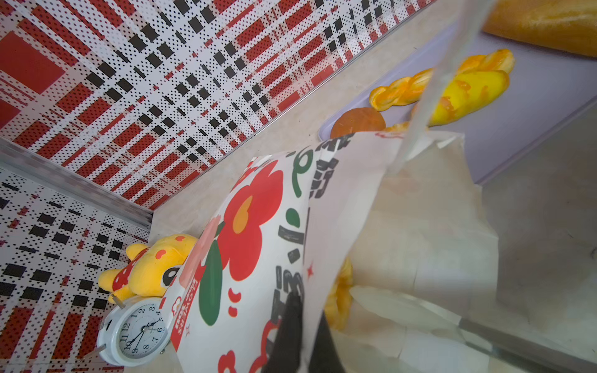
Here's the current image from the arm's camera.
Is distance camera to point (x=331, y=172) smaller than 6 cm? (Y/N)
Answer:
N.
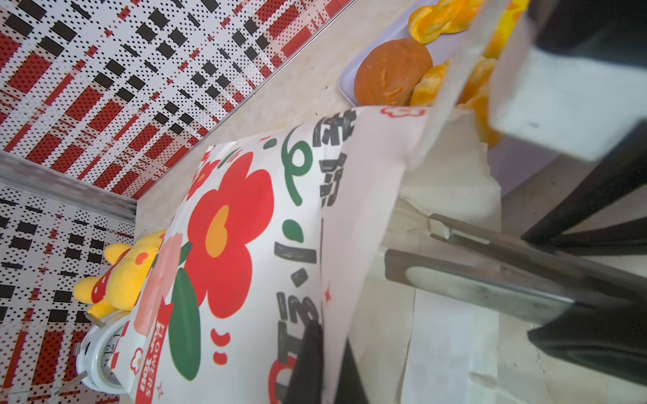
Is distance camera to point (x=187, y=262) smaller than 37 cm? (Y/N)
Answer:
Y.
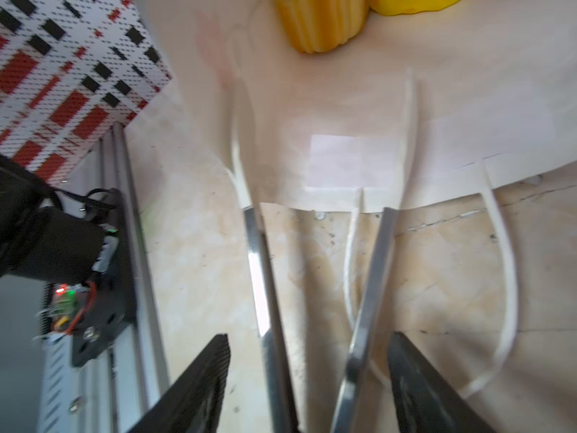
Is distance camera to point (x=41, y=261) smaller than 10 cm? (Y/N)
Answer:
N.
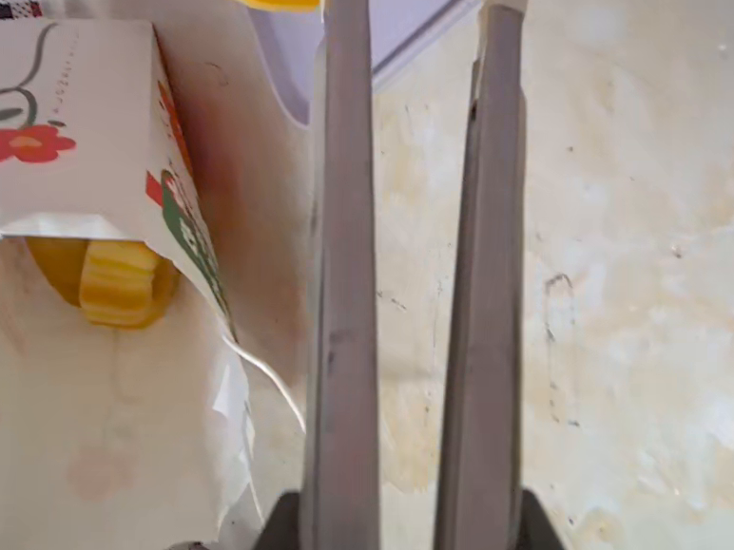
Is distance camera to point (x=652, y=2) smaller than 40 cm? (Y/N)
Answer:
Y.
